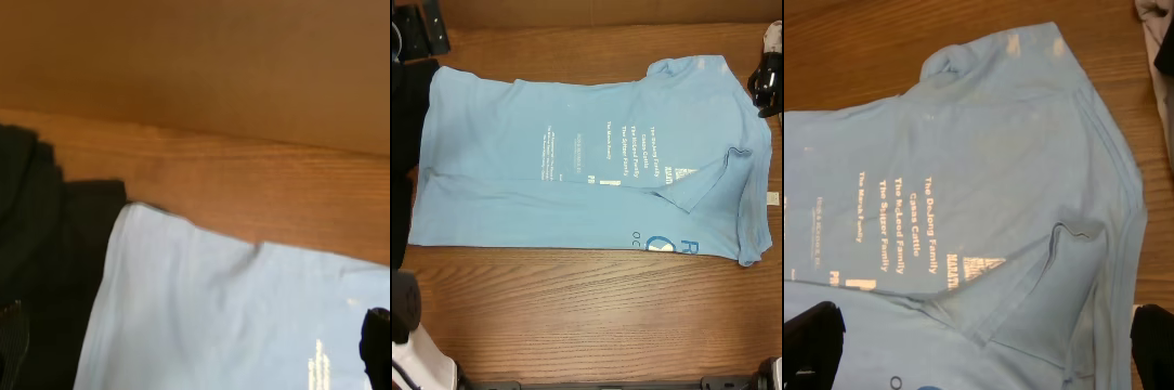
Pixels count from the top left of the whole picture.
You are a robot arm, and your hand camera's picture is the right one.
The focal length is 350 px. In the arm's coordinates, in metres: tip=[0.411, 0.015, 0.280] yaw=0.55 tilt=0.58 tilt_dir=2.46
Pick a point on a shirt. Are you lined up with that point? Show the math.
Shirt: pixel (1001, 163)
Spot straight below the gripper: (1045, 257)
Error right in the picture: about -0.048 m
Error up in the picture: about 0.105 m
Picture right, in the arm's axes = (cos(yaw), sin(yaw)) = (cos(0.55), sin(0.55)) = (0.853, 0.523)
Picture up, in the arm's axes = (-sin(yaw), cos(yaw)) = (-0.523, 0.853)
Move = error right * picture right + error up * picture up = -0.048 * (0.853, 0.523) + 0.105 * (-0.523, 0.853) = (-0.096, 0.064) m
New position = tip + move = (0.411, 0.015) + (-0.096, 0.064) = (0.315, 0.079) m
Length of the move = sqrt((-0.096)^2 + 0.064^2) = 0.115 m
Lined up (within 0.02 m)? 0.115 >= 0.02, so no
